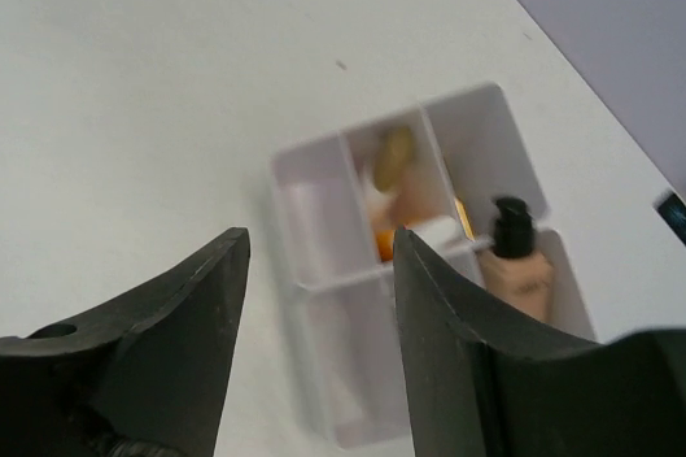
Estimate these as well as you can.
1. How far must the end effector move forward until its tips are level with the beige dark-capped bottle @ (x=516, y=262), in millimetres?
61 millimeters.
